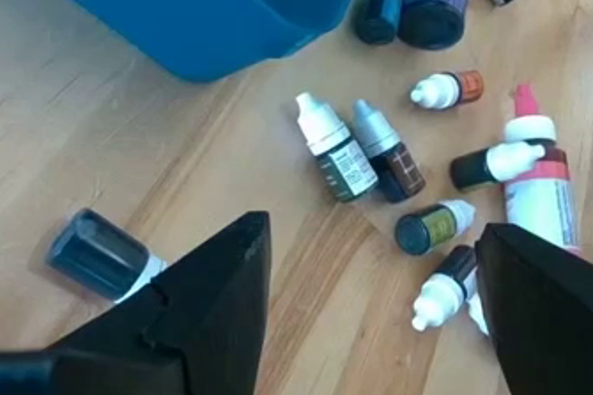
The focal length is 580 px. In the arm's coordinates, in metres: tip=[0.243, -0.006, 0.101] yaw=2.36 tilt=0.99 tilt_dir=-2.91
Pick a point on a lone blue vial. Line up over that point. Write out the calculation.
Lone blue vial: pixel (96, 252)
Going straight down, the gripper lands at: (146, 310)
Error right in the picture ≈ -0.025 m
Error up in the picture ≈ 0.012 m
Picture right, in the arm's axes = (cos(yaw), sin(yaw)) = (cos(2.36), sin(2.36)) = (-0.710, 0.704)
Picture up, in the arm's axes = (-sin(yaw), cos(yaw)) = (-0.704, -0.710)
Move = error right · picture right + error up · picture up = -0.025 · (-0.710, 0.704) + 0.012 · (-0.704, -0.710) = (0.009, -0.026) m
New position = tip + move = (0.243, -0.006) + (0.009, -0.026) = (0.252, -0.032) m
Distance to move = √(0.009² + (-0.026)²) = 0.028 m
Lined up already (within 0.02 m)? 0.028 ≥ 0.02, so no
